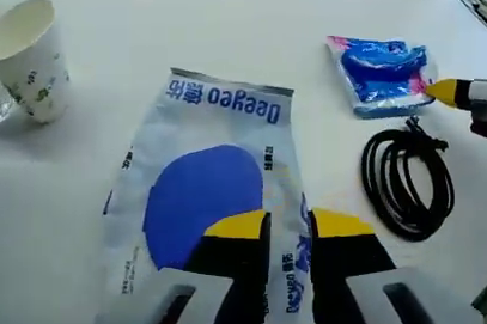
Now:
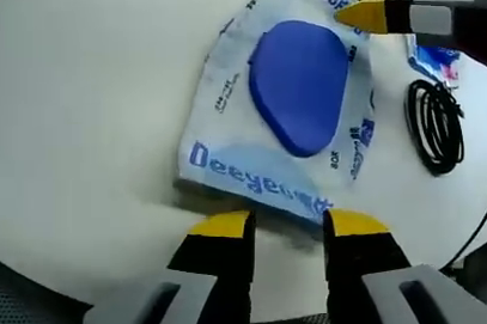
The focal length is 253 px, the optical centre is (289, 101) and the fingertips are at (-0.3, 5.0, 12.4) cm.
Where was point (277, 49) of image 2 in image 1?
[169, 202]
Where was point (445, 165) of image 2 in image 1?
[430, 224]
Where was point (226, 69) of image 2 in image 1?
[122, 248]
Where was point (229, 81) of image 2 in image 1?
[129, 261]
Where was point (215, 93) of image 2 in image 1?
[119, 279]
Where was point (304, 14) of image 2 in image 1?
[194, 140]
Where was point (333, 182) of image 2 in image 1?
out of view
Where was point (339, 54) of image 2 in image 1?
[249, 169]
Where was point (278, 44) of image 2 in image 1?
[169, 195]
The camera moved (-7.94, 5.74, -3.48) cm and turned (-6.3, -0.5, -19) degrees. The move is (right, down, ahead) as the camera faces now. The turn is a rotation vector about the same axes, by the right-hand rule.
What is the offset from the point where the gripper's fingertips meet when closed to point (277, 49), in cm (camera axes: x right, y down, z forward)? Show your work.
Match in image 1: (169, 202)
Lens distortion: too large to triangulate
Depth ≈ 17.0 cm
Right of the camera = (x − centre x) × depth ÷ focal length = (277 − 289) × 17.0 ÷ 253 = -0.8 cm
Down from the camera = (y − centre y) × depth ÷ focal length = (49 − 101) × 17.0 ÷ 253 = -3.5 cm
From the fingertips = (right, down, depth) − fingertips = (-0.8, -3.5, 17.0) − (-0.3, 5.0, 12.4) = (-0.5, -8.5, 4.6) cm
Is that point where the fingertips would close? no
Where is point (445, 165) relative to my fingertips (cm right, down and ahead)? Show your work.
Match in image 1: (430, 224)
Lens distortion: too large to triangulate
Depth ≈ 22.9 cm
Right of the camera ≈ 16.8 cm
Down from the camera ≈ 6.9 cm
From the fingertips = (right, down, depth) − fingertips = (16.8, 6.9, 22.9) − (-0.3, 5.0, 12.4) = (17.1, 1.9, 10.5) cm
Is that point where the fingertips would close? no
